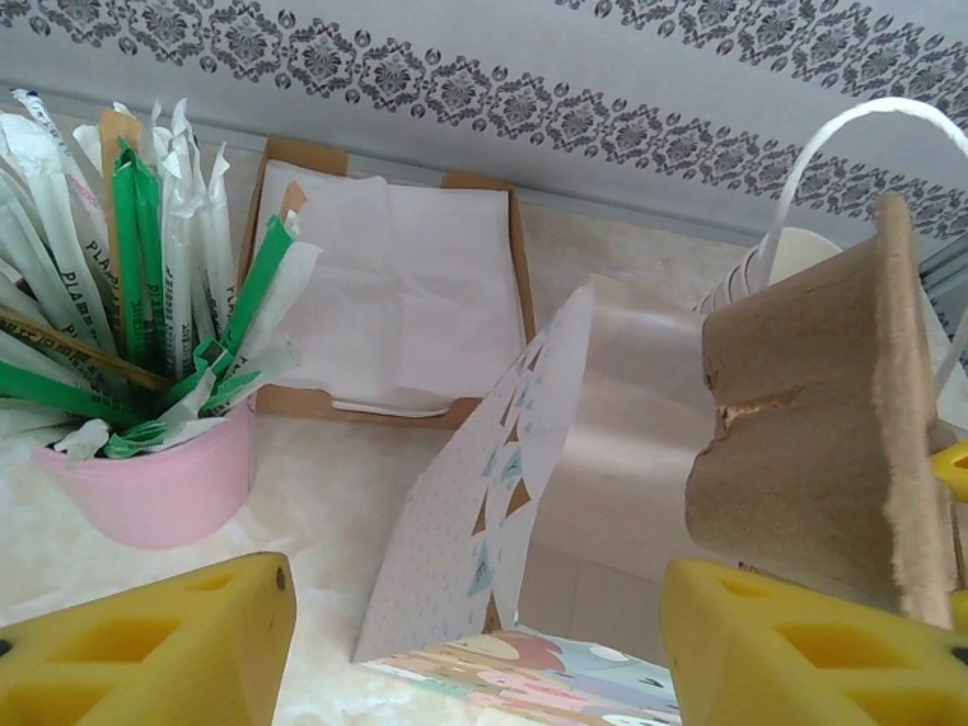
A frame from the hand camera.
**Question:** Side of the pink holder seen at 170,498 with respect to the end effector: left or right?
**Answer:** Left.

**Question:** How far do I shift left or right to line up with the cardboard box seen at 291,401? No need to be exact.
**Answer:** 12 cm left.

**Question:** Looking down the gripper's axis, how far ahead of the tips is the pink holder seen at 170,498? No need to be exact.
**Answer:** 15 cm.

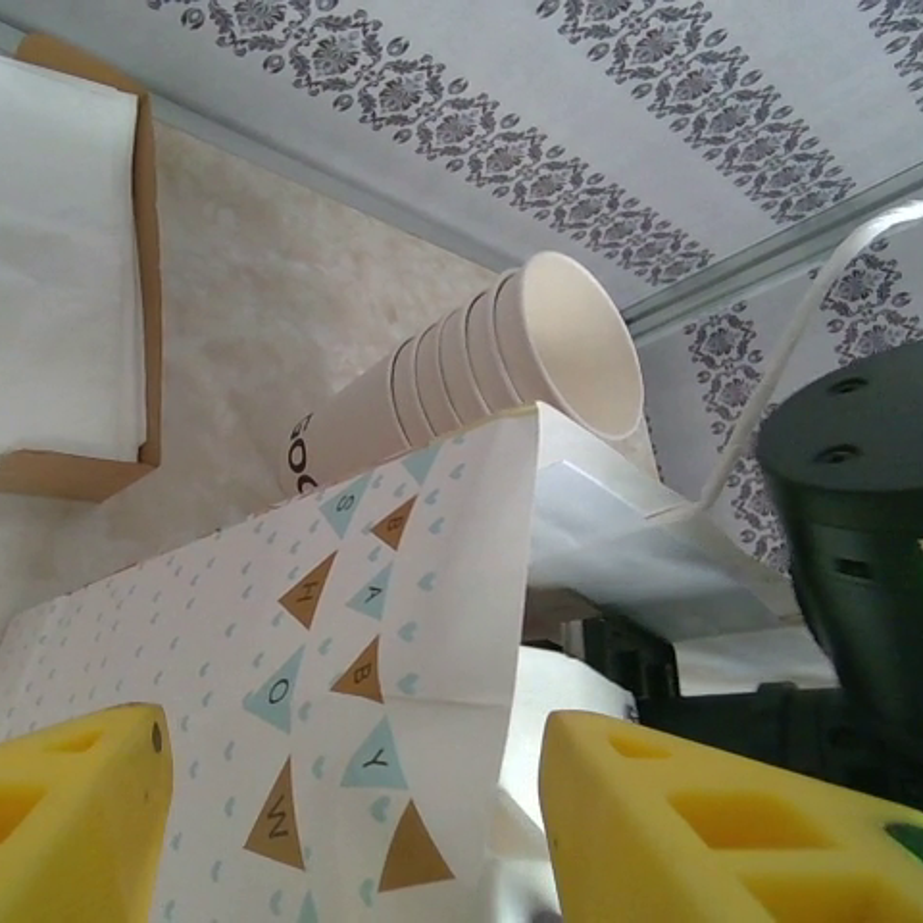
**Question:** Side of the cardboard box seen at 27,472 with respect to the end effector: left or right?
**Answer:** Left.

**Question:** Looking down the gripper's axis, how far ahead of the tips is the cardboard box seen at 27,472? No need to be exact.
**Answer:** 21 cm.

